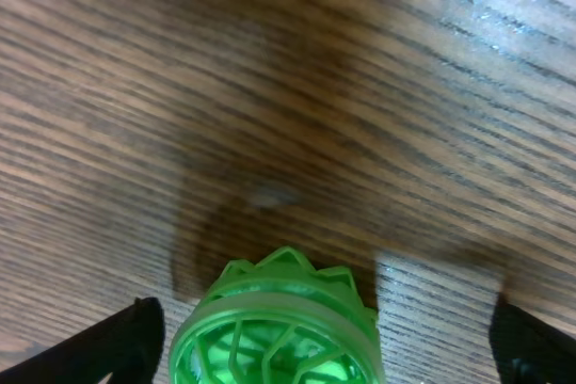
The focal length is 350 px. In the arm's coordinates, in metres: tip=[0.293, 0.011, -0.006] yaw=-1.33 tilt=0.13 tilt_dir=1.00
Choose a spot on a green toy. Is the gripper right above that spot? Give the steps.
Green toy: at (277, 329)
Where the gripper would land: (326, 315)
Offset right in the picture ≈ -0.009 m
Offset up in the picture ≈ 0.011 m (as if seen from straight overhead; perspective puts the point's pixel below the landing spot)
Picture right, in the arm's axes = (cos(yaw), sin(yaw)) = (cos(-1.33), sin(-1.33)) = (0.238, -0.971)
Picture up, in the arm's axes = (-sin(yaw), cos(yaw)) = (0.971, 0.238)
Move = offset right × picture right + offset up × picture up = -0.009 × (0.238, -0.971) + 0.011 × (0.971, 0.238) = (0.009, 0.011) m
Goal = tip + move = (0.293, 0.011) + (0.009, 0.011) = (0.302, 0.022) m
Distance to move = √(0.009² + 0.011²) = 0.014 m
Lined up (within 0.02 m)? 0.014 < 0.02, so yes
